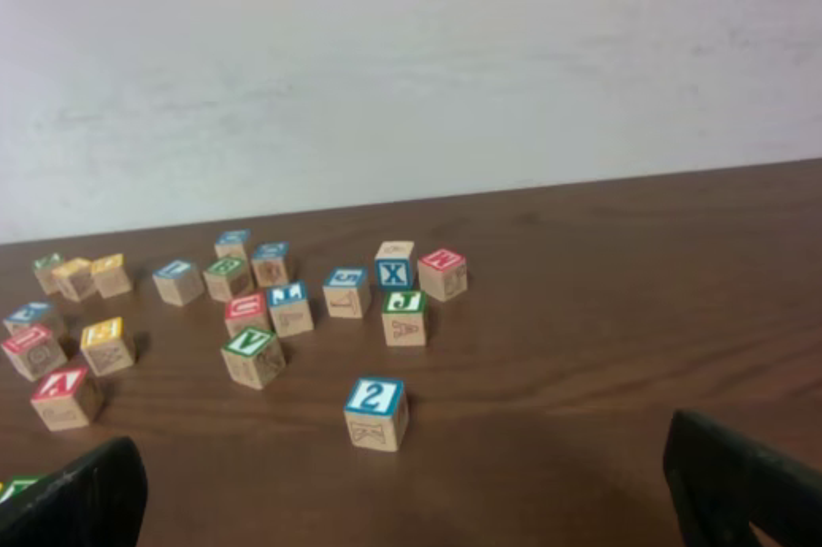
(1) Would a 60 centimetres advance of the TCP along its approach vector fall short of the yellow-faced cube at column 105, row 343? Return a boolean.
Solution: False
(2) How far are the fingers' ends from the block at column 378, row 403 in cm? Leave out the unit.
Solution: 20.6
(3) In this picture, the yellow-faced cube at column 105, row 343 is left of the gripper or right?
Solution: left
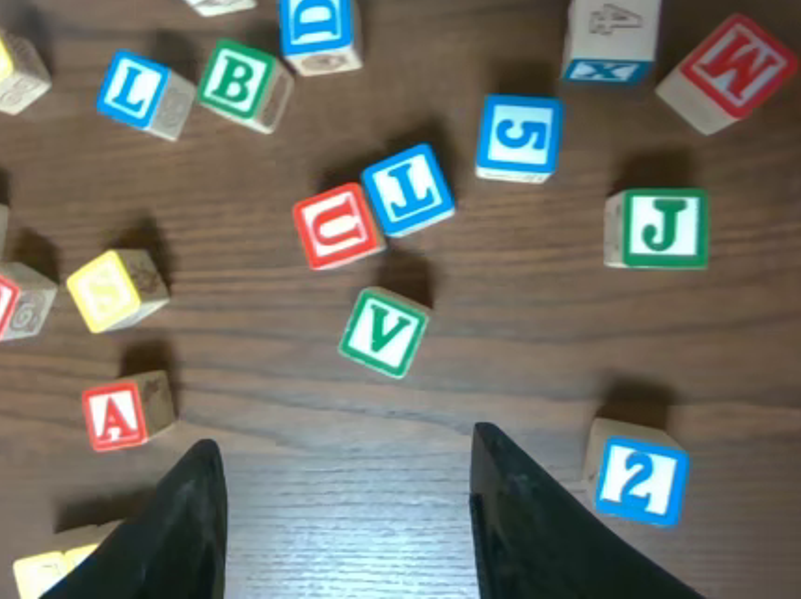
(4) Would a 10 centimetres advance of the TCP along its approach vector fall short of the block at column 738, row 67? Return a boolean.
Solution: True
(5) How far are the fingers' ends from the red-faced cube at column 341, row 237 in cm? Leave out the unit.
Solution: 16.8
(6) In this picture, the block at column 738, row 67 is left of the gripper or right?
Solution: right
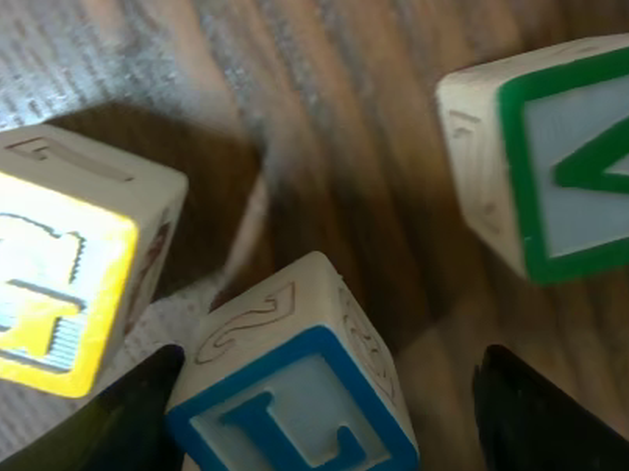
(7) How far are the fingers' ends from the block at column 41, row 211 in cm? Leave out the unit.
Solution: 5.6
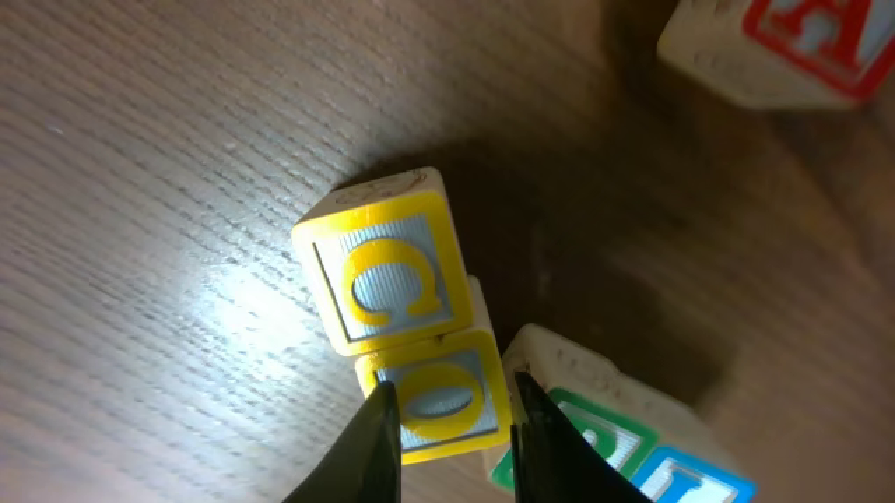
(8) How far are the fingers' ends from the cube at column 781, row 53 in cm? Leave out the unit.
Solution: 9.3
